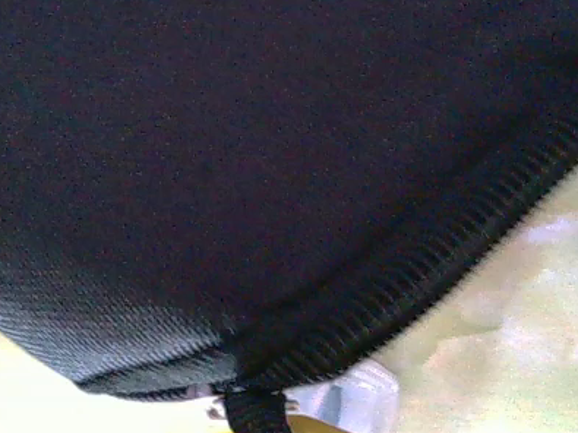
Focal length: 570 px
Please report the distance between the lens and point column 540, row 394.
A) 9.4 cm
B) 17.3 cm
B
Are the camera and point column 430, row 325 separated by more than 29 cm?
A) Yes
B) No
B
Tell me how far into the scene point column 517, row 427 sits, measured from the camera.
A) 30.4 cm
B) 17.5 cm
B
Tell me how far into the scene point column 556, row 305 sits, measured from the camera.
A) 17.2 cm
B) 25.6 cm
A
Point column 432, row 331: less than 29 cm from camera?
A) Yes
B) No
A
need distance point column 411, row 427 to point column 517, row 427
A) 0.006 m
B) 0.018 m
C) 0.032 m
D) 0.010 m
C
